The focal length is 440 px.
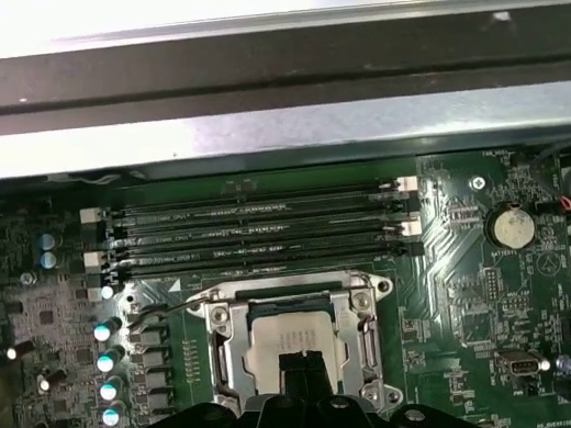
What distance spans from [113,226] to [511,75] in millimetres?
187

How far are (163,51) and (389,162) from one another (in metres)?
0.167

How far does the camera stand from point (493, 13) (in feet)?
0.217

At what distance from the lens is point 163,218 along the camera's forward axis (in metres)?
0.214

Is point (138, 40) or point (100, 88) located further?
point (138, 40)

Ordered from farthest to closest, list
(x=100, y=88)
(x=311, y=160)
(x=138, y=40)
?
1. (x=138, y=40)
2. (x=311, y=160)
3. (x=100, y=88)

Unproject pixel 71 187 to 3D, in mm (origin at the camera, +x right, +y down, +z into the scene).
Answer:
(-105, -13, 211)

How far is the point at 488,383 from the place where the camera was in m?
0.221

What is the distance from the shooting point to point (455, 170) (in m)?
0.219

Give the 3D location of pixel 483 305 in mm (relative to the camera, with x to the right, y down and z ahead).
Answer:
(99, 46, 221)

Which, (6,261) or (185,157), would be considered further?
(6,261)

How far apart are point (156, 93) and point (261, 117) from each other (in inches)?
0.65

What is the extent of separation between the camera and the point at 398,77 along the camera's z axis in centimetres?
6.7

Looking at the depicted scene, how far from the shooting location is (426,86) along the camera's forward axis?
67 millimetres

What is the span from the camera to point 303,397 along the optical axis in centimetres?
12.6

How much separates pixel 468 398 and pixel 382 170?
0.123 m

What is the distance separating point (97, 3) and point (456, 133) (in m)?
0.234

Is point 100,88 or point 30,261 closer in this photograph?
point 100,88

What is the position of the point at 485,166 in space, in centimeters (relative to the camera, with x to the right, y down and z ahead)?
(10.0, -2.4, 21.9)

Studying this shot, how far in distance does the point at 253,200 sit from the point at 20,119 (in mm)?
151

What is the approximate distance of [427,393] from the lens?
221mm

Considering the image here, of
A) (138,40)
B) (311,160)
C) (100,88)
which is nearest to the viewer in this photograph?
(100,88)

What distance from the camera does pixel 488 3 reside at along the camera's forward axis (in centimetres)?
24.0
